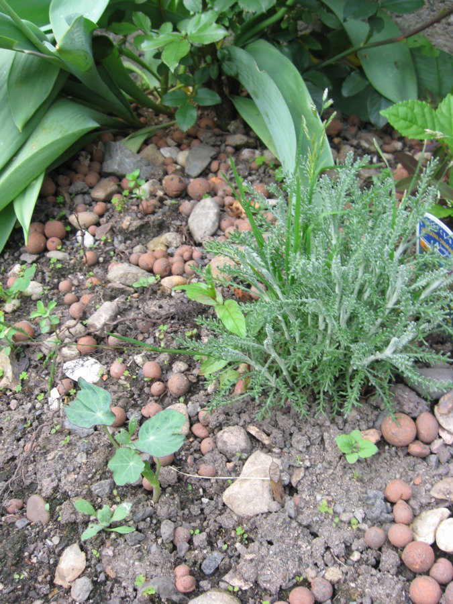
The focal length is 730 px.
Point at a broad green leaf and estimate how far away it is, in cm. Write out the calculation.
Position in the image: (290, 98)
Edges: (260, 40), (328, 165)
Span in the image = √((328 - 260)² + (165 - 40)²) = 142 px
Physical span ≈ 15.5 cm
Depth = focal length · physical span / span in the image = 730 · 15.5 / 142 = 79.7 cm
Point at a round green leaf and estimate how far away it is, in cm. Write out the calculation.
Position in the image: (162, 433)
Edges: (143, 451), (182, 415)
Span in the image = √((182 - 143)² + (451 - 415)²) = 53 px
Physical span ≈ 4.2 cm
Depth = focal length · physical span / span in the image = 730 · 4.2 / 53 = 57.8 cm
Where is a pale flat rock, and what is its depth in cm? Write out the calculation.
Position in the image: (252, 488)
Edges: (241, 515), (265, 453)
Span in the image = √((265 - 241)² + (515 - 453)²) = 66 px
Physical span ≈ 5.5 cm
Depth = focal length · physical span / span in the image = 730 · 5.5 / 66 = 60.8 cm
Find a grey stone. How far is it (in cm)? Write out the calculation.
Position in the image: (127, 162)
Edges: (104, 154), (163, 174)
Span in the image = √((163 - 104)² + (174 - 154)²) = 62 px
Physical span ≈ 7.5 cm
Depth = focal length · physical span / span in the image = 730 · 7.5 / 62 = 88.3 cm
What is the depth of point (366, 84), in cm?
87.6
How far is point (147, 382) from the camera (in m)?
0.685
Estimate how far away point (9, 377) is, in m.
0.702
